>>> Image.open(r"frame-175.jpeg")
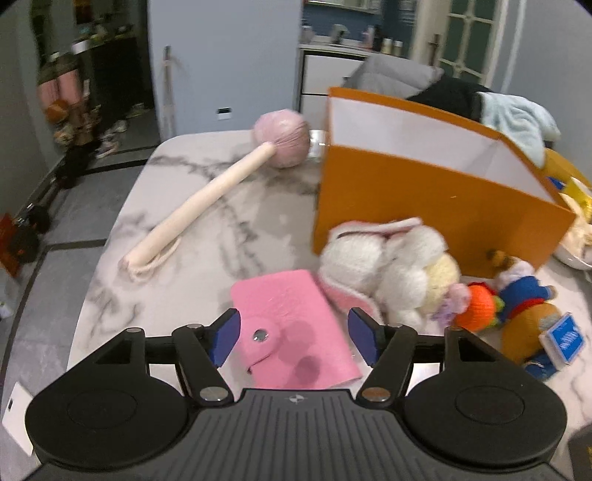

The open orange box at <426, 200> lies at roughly 0.20 m from the camera.
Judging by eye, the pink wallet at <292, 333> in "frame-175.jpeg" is 0.19 m from the camera.
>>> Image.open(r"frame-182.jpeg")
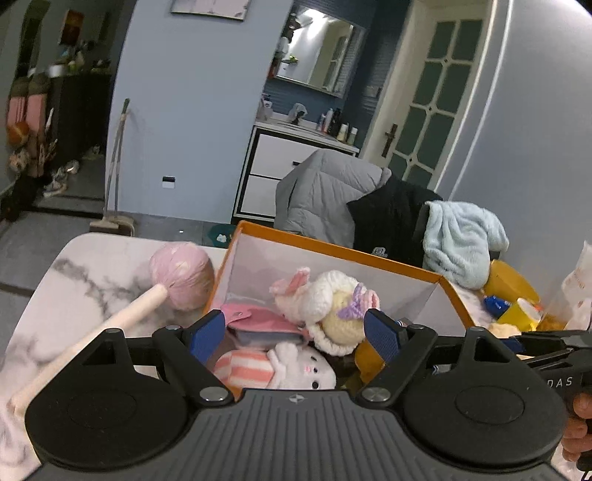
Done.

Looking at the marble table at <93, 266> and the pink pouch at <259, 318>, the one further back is the marble table.
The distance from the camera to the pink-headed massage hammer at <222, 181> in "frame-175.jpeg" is 0.29 m.
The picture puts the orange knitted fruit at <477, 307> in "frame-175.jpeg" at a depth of 0.19 m.
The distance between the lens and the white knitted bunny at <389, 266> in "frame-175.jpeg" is 0.19 m.
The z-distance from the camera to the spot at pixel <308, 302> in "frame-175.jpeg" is 0.21 m.
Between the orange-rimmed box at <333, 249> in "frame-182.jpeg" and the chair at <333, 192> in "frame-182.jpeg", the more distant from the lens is the chair.
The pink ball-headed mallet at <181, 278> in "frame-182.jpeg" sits 0.28 m from the camera.
